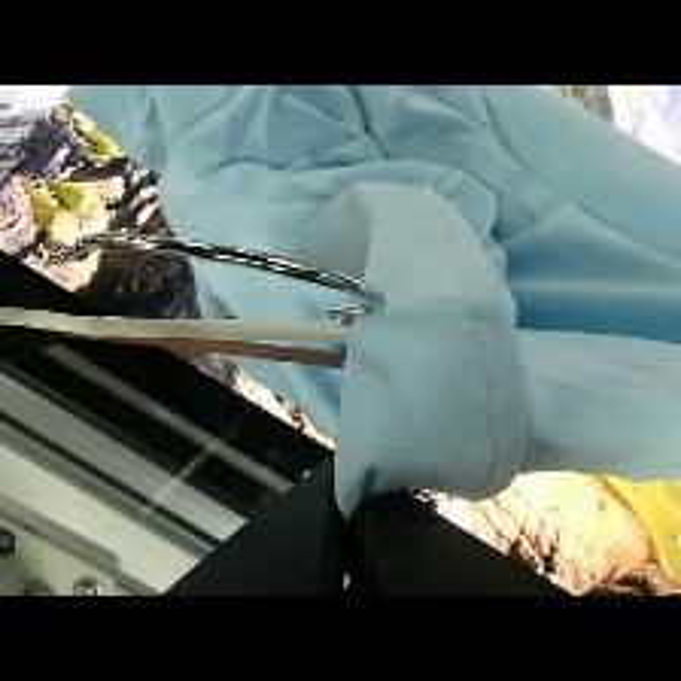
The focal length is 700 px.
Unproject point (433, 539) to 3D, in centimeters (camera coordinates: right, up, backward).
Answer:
(2.4, -2.9, -12.5)

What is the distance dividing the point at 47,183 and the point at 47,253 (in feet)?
0.173

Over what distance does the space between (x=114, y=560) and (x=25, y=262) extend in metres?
0.242

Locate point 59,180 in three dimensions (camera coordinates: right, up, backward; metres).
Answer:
(-0.182, 0.150, -0.530)

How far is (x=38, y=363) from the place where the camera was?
553mm

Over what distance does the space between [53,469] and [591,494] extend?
0.421 metres

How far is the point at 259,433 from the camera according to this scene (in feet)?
1.790

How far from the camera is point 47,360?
1.815ft

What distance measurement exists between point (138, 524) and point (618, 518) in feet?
1.230

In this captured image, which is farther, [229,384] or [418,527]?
[229,384]

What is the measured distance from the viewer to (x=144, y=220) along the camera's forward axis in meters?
0.528

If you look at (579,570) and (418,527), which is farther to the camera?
(579,570)

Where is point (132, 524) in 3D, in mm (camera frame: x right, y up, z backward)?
(-133, -116, -554)

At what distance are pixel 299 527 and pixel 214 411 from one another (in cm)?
42.3

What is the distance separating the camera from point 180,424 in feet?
1.811

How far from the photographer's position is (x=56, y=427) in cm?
55.5

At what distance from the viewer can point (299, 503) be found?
5.59 inches

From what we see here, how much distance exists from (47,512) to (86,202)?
9.62 inches

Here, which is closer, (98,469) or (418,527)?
(418,527)

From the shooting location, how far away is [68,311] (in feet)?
1.763

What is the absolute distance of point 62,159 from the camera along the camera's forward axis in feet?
1.737
